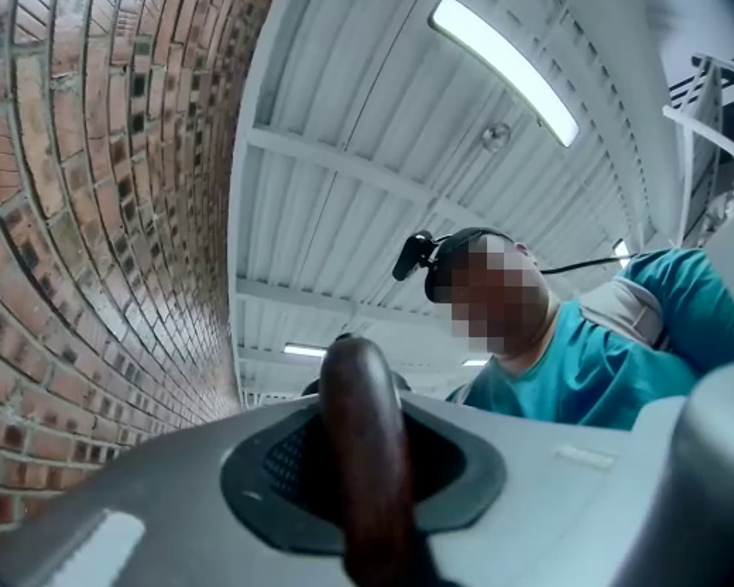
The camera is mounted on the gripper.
Q: Report the depth value at the spot at pixel (538,208). [feet] No need to be exact.
A: Estimated at 6 ft.
Q: how far the spot at pixel (369,277) from the spot at pixel (242,268)
[feet] No need to be exact.
A: roughly 4 ft
Q: How far away does the spot at pixel (287,330) sit from the point where this was shot? [feet] No need to be exact.
A: I'd say 9 ft.
Q: the depth at the spot at pixel (242,268)? [feet] No need to be exact.
A: Estimated at 6 ft.
Q: How far from the camera would you say the spot at pixel (230,107) is? [feet] No need to be exact.
A: 2 ft from the camera.
Q: Which sits closer to the camera, the spot at pixel (369,277) or the spot at pixel (421,415), in this frame?
A: It's the spot at pixel (421,415).
Q: Measure the straight-line distance from the spot at pixel (421,415) to the spot at pixel (230,107). [feet] No need to be exact.
A: approx 4 ft
